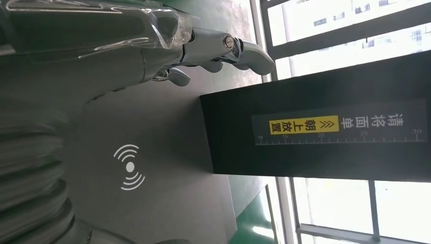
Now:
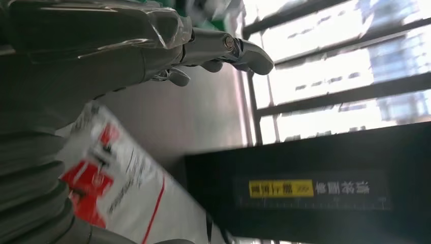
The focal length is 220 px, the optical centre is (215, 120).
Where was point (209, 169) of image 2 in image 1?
[226, 109]
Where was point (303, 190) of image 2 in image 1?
[328, 125]
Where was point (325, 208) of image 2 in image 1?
[350, 143]
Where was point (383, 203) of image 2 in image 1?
[418, 135]
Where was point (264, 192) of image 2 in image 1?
[285, 129]
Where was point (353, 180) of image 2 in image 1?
[385, 114]
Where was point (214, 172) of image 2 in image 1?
[232, 111]
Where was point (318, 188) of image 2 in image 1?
[344, 123]
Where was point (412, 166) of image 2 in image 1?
out of view
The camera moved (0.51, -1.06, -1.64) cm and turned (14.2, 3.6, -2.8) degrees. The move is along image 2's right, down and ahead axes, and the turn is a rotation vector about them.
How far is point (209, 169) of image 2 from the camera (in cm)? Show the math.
In image 1: (226, 109)
Lens distortion: small
Without the rotation = (226, 109) rotated by (-14.2, -3.6, 2.8) degrees = (211, 164)
Parallax in y = 164 − 169 = -5 px, too small to triangulate
Estimated depth ≈ 34.5 cm
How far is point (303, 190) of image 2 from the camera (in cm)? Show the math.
In image 1: (328, 125)
Lens distortion: small
Without the rotation = (328, 125) rotated by (-14.2, -3.6, 2.8) degrees = (313, 185)
Parallax in x = 313 − 303 = 10 px
Pixels from centre = 313 − 215 = 98 px
Depth = (focal length × move right − pixels from centre × move ahead) ÷ parallax = (220 × 0.51 − 98 × (-1.64)) ÷ 10 = (112.2 − (-160.72)) ÷ 10 = 272.92 ÷ 10 = 27.3 cm
